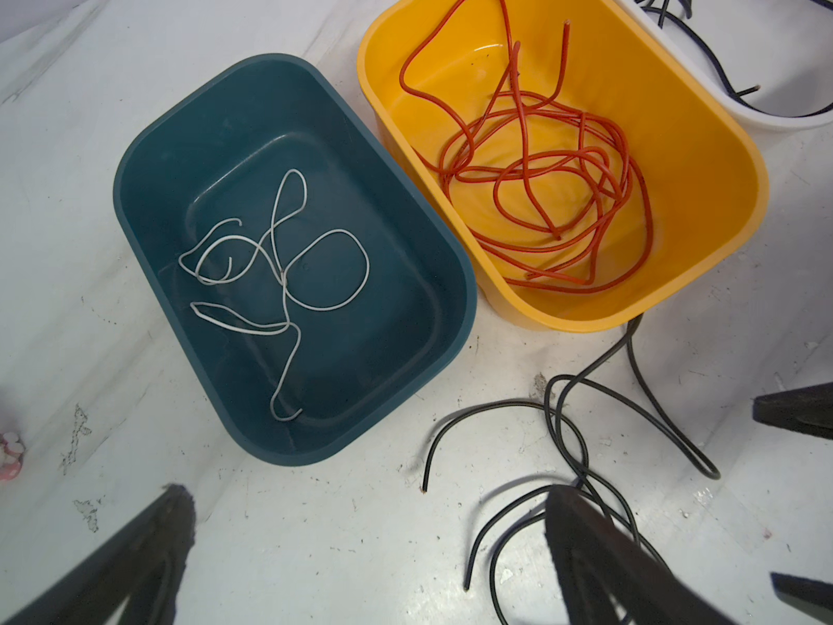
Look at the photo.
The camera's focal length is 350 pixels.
Operator: Tell me how wide the teal plastic tub at column 268, row 120 is. Use inches. Answer in JSON.
Robot: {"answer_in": 6.4}
Operator: Which of the teal plastic tub at column 268, row 120 and the yellow tub at column 699, row 159 is at the greater distance from the camera? Answer in JSON.
Robot: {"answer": "teal plastic tub"}
